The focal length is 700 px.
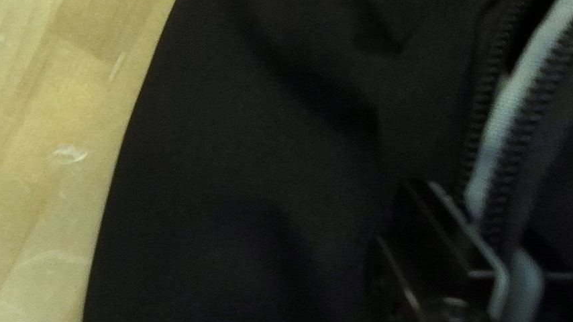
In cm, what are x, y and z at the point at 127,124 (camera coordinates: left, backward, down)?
(5.6, -24.8, -1.3)

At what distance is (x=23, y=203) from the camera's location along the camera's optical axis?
0.234m

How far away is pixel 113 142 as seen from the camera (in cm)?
24.7

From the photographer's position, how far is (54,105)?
9.11 inches

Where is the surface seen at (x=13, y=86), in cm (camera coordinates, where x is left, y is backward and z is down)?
(8.9, -22.2, -2.5)

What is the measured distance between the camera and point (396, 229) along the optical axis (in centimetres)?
16.3

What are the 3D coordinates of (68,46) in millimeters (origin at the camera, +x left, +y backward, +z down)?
(72, -229, -38)

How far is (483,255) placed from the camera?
0.141 metres

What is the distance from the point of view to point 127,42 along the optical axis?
24.0 cm

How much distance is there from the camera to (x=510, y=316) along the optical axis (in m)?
0.141

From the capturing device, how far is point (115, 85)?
0.242 meters

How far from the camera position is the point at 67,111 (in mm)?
234
